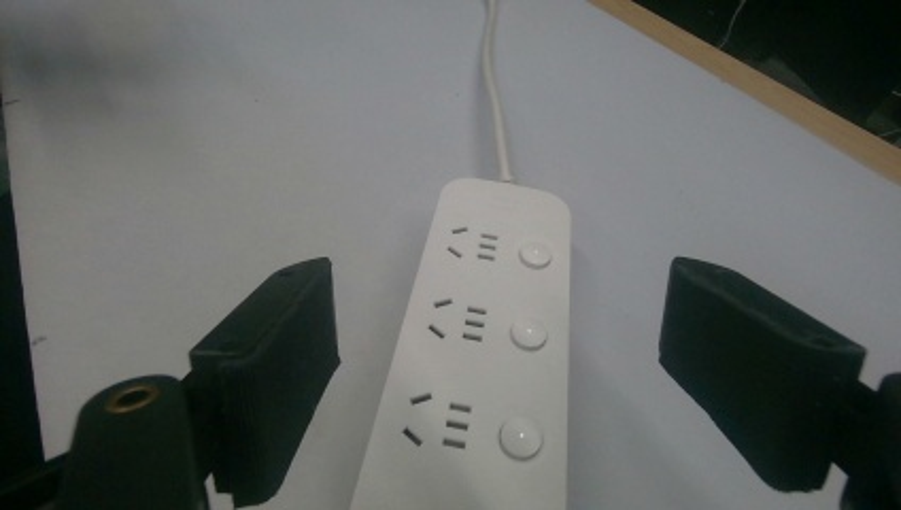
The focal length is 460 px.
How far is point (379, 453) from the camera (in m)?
0.152
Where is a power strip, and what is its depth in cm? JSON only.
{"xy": [468, 440], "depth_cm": 15.6}
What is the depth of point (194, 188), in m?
0.262
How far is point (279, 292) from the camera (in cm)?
8.3
